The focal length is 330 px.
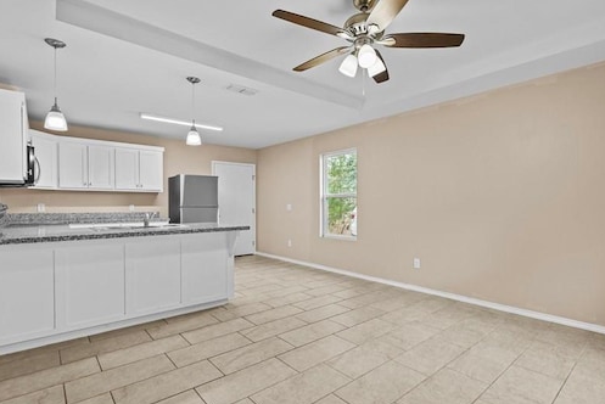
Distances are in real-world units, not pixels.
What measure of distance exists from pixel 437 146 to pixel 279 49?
2303mm

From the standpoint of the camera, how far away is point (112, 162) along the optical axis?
5499mm

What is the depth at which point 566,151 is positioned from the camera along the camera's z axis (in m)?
2.97

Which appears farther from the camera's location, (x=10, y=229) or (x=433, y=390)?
(x=10, y=229)

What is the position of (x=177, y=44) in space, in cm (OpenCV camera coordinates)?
(-104, -132, 285)

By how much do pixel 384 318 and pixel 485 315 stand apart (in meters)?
1.06

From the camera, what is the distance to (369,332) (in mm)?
2926

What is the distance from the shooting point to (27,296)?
2682 mm

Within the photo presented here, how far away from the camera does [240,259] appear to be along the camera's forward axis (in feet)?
21.9

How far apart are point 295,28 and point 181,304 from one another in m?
2.79

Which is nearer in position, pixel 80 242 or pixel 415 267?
pixel 80 242

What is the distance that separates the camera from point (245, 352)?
261cm

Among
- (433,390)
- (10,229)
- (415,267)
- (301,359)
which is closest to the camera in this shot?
(433,390)

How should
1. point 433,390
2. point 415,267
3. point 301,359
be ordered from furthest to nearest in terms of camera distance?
point 415,267
point 301,359
point 433,390

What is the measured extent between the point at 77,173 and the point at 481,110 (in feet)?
18.5

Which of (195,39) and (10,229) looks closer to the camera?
(195,39)

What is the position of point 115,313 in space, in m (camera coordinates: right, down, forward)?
(-1.66, 0.99, 3.07)

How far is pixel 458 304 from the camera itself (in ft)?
12.0

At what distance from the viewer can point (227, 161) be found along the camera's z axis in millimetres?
7059

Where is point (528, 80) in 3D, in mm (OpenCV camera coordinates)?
(2323, -1237, 3230)

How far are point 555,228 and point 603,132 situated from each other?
944 millimetres

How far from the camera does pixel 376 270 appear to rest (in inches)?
189

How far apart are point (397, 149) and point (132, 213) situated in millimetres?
4570
